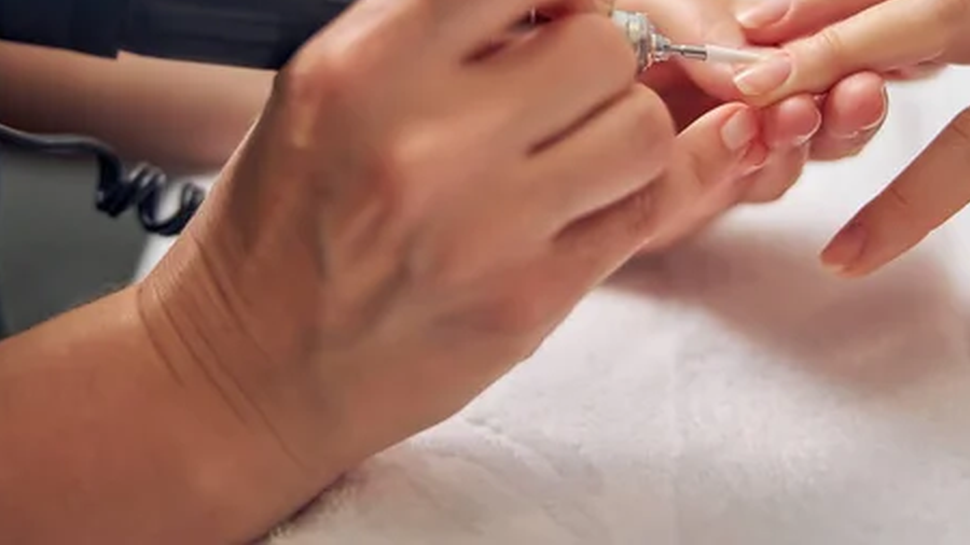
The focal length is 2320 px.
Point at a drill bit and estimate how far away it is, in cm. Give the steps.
Position in the image: (712, 52)
Endpoints: (660, 50), (766, 54)
Apparent size = √((766 − 660)² + (54 − 50)²) = 106 px
Physical size ≈ 2.5 cm
Distance = focal length × physical size / apparent size = 2320 × 2.5 / 106 = 54.7 cm
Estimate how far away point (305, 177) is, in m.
0.487
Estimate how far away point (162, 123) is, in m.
0.728
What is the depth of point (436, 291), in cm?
49.6
